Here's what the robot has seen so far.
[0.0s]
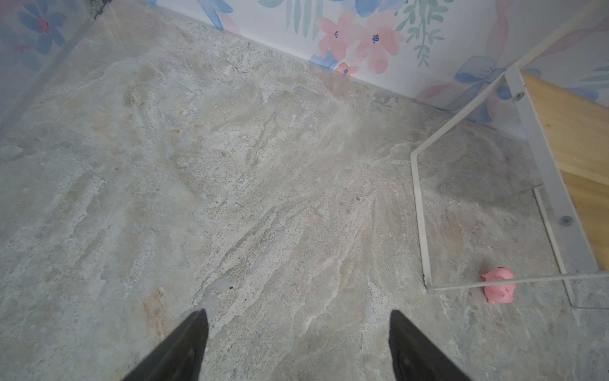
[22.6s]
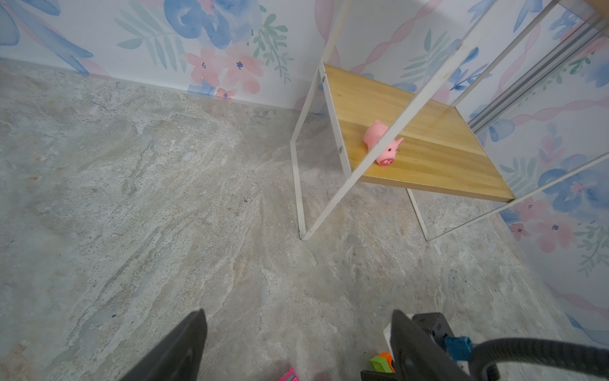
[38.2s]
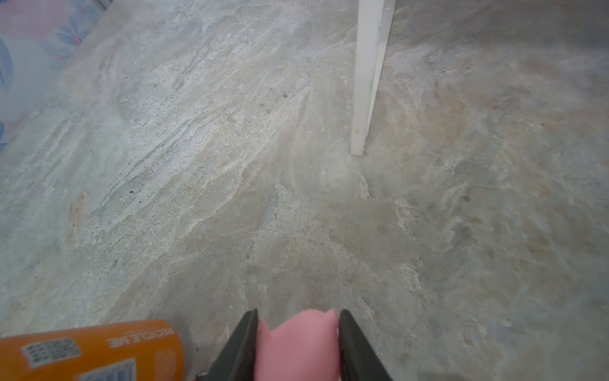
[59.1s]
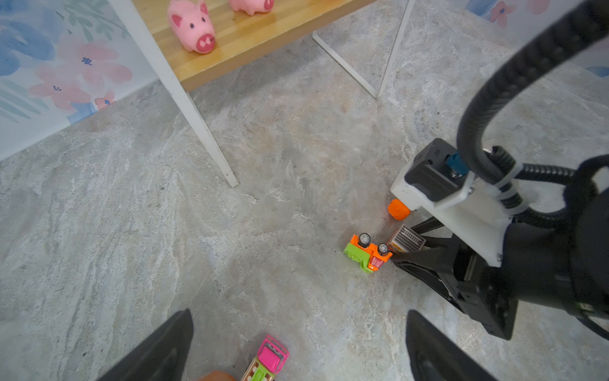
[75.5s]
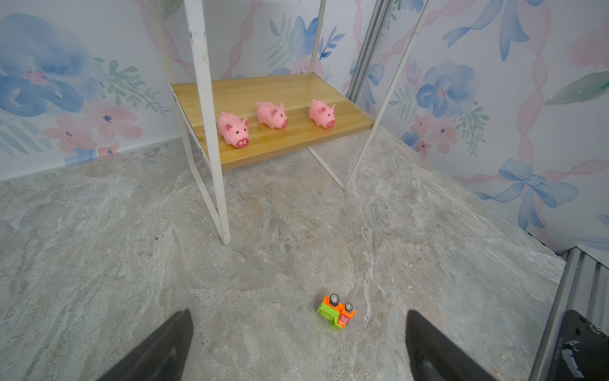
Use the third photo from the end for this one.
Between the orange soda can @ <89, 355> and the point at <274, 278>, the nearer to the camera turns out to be the orange soda can @ <89, 355>.
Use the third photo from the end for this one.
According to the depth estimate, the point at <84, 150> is 11 inches from the camera.
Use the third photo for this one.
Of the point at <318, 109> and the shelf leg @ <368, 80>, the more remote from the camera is the point at <318, 109>.
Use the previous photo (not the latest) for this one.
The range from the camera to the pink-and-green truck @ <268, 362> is 8 inches.
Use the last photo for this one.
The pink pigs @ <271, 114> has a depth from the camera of 12 inches.
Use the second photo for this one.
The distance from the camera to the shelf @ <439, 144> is 13 inches.
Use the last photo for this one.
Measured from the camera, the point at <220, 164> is 10 inches away.
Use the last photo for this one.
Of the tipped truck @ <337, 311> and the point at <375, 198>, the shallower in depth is the tipped truck @ <337, 311>.
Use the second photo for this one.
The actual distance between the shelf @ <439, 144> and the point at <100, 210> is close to 19 inches.
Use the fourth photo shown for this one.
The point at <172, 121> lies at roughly 15 inches from the camera.
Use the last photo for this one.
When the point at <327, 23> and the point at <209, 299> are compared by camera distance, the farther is the point at <327, 23>.
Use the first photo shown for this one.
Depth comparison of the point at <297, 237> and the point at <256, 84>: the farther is the point at <256, 84>.
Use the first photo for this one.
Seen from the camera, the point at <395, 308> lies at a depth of 11 inches.
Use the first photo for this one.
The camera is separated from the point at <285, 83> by 14 inches.
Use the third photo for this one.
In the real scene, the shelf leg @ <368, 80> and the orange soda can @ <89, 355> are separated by 8 inches, point to point.
